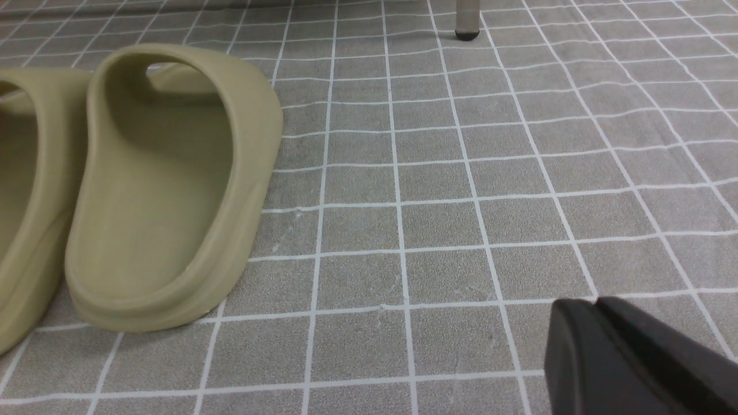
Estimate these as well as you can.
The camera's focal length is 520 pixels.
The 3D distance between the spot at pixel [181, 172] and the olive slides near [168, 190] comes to 0.019 m.
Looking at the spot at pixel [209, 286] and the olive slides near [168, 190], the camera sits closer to the spot at pixel [209, 286].
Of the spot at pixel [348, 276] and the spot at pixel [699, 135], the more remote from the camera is the spot at pixel [699, 135].
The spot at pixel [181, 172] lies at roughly 0.343 m from the camera.
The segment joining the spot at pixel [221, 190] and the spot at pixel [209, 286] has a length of 0.081 m.
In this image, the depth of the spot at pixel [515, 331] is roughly 0.256 m.
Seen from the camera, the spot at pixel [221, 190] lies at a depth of 0.328 m.
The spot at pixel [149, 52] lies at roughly 0.319 m from the camera.
